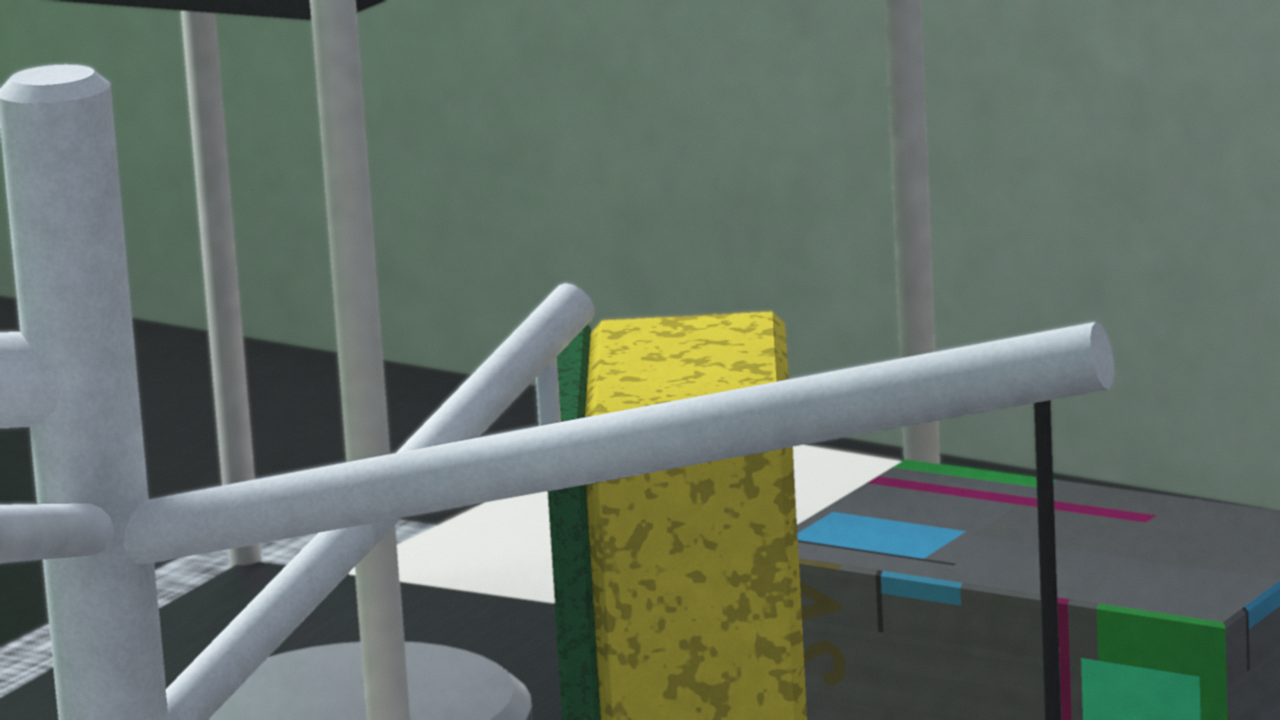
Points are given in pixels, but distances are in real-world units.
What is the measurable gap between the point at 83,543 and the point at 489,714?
1.669 ft

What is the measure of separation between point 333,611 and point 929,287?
0.660 ft

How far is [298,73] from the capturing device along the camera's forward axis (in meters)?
4.398

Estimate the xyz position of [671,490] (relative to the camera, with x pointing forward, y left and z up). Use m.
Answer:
(0.741, -0.005, -0.020)

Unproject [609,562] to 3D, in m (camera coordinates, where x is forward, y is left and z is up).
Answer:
(0.744, 0.005, -0.031)

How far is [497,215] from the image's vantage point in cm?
430.2

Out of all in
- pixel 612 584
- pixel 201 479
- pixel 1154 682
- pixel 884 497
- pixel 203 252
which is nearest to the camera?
pixel 612 584

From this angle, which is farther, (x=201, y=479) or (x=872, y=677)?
(x=201, y=479)

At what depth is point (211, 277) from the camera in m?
1.332

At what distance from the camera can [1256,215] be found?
382.7 centimetres

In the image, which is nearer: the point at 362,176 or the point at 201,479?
the point at 362,176

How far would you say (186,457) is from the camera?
4186mm

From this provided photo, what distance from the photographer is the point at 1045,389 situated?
23.85 inches

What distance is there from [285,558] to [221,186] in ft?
0.440

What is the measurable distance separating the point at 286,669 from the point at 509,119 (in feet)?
10.181

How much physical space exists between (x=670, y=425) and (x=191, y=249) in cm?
394.0

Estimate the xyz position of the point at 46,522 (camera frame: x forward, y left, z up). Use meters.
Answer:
(0.603, 0.074, -0.020)

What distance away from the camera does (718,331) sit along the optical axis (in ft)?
2.581

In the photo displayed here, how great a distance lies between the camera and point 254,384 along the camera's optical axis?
4.381 metres

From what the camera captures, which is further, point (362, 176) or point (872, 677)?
point (362, 176)

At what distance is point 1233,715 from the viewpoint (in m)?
0.866

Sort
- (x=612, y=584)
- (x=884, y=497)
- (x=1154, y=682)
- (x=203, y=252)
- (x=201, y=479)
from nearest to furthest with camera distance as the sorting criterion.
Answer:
(x=612, y=584) → (x=1154, y=682) → (x=884, y=497) → (x=203, y=252) → (x=201, y=479)

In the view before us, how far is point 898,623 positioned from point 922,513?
36 mm
